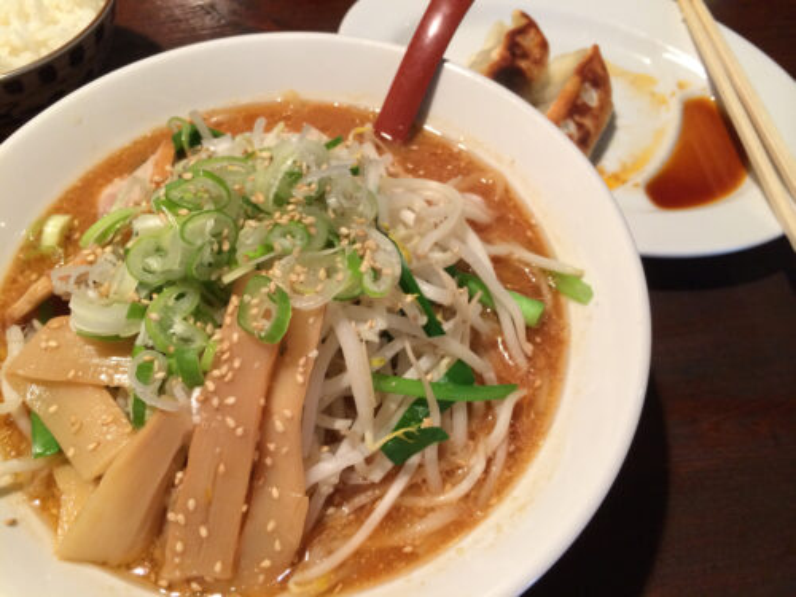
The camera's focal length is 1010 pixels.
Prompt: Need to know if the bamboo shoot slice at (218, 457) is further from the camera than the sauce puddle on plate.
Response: No

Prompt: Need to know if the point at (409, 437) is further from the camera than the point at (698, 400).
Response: No

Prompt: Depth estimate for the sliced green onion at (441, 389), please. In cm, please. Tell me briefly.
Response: 29.8 centimeters from the camera.

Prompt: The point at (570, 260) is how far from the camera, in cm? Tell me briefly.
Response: Depth: 32.7 centimeters.

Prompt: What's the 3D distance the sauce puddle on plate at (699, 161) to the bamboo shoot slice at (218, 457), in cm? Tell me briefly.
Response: Somewhere around 27.8 centimeters.

